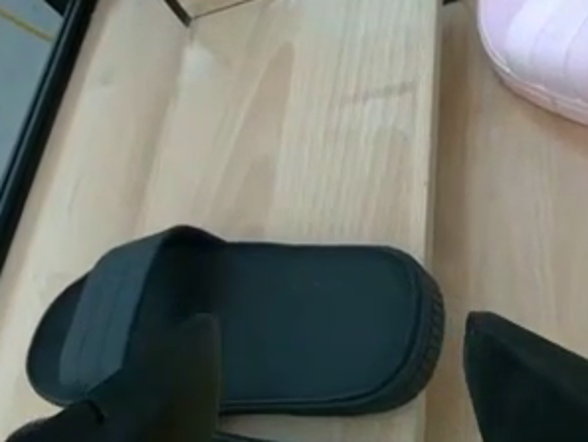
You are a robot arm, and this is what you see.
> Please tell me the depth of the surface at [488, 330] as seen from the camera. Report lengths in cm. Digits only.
9.7
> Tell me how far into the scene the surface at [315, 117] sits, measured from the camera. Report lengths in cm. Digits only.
39.2
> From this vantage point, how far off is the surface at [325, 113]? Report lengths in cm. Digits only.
38.9
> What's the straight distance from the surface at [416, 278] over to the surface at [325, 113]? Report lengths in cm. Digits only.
14.6
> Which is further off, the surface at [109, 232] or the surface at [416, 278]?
surface at [109, 232]
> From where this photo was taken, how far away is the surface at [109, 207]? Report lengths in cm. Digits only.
51.3
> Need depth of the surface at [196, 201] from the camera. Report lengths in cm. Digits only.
41.1
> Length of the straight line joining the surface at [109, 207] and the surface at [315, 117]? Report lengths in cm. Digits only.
20.8
